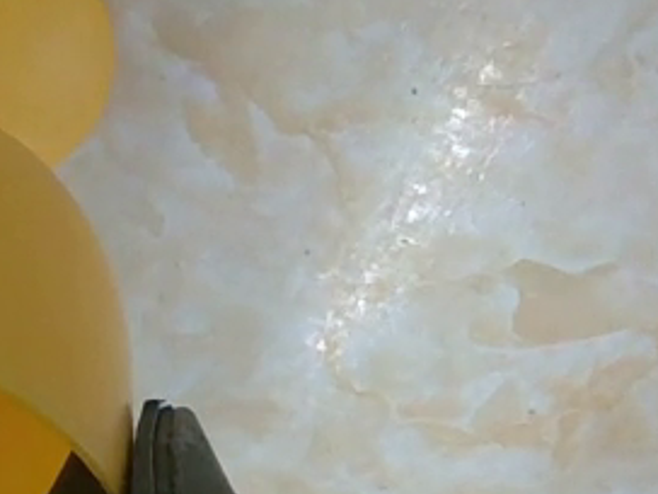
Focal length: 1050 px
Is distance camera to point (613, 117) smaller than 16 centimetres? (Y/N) N.
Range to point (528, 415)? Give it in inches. 13.3 inches.
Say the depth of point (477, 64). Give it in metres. 0.278 metres.
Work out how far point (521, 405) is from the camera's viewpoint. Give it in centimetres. 33.6 centimetres.
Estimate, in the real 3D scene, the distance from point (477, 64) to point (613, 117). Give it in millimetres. 41 millimetres.
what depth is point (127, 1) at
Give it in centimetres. 25.4 centimetres.
